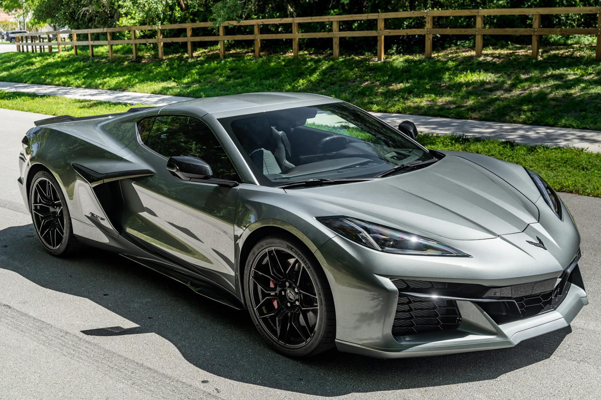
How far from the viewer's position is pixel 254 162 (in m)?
4.11

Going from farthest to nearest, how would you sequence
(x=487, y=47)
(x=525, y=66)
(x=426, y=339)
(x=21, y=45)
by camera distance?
(x=21, y=45), (x=487, y=47), (x=525, y=66), (x=426, y=339)

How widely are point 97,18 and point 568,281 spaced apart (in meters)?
29.5

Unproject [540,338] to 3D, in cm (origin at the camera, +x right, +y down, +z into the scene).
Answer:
(144, 83, 387)

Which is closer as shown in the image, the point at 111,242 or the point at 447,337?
the point at 447,337

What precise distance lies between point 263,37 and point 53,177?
1557 centimetres

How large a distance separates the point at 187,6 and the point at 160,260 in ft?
79.4

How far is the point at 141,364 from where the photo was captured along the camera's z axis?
370cm

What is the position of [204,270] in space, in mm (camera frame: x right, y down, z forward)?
(-625, 464, 4227)

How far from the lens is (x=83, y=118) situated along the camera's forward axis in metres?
6.27

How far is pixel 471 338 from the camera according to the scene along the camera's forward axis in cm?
325

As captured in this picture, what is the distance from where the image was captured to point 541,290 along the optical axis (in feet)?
11.1

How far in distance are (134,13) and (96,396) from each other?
22.3m

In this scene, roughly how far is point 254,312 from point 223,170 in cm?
95

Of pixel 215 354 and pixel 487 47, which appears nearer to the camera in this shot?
pixel 215 354

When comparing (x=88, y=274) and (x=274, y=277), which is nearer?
(x=274, y=277)

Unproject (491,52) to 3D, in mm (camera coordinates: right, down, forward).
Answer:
(4887, -3773, 16500)

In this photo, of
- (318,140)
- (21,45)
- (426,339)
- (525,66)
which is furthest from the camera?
(21,45)

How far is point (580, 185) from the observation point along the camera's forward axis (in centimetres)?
732

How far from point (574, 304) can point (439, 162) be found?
4.58 feet

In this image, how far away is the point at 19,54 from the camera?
32938mm

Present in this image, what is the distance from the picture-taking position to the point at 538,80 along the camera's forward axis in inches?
525

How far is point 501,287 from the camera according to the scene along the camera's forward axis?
3246 mm
